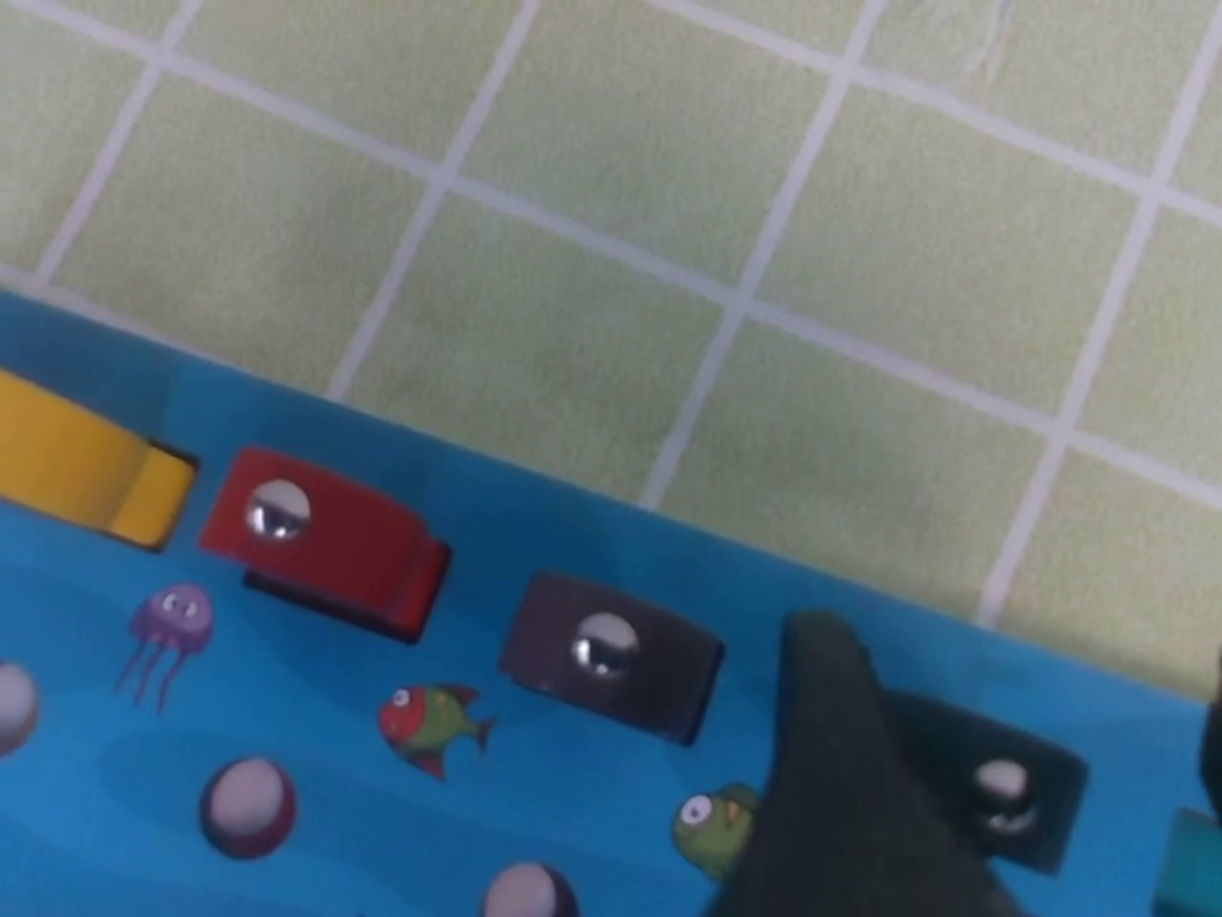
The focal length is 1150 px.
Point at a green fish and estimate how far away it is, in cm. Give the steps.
Position in the image: (711, 830)
Edge pixels: (691, 860), (739, 784)
Size in the image = √((739 − 691)² + (860 − 784)²) = 90 px
Physical size ≈ 1.2 cm
Depth = focal length × physical size ÷ size in the image = 1150 × 1.2 ÷ 90 = 15.3 cm
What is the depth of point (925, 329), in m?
0.173
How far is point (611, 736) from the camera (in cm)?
15.5
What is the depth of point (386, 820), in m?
0.154
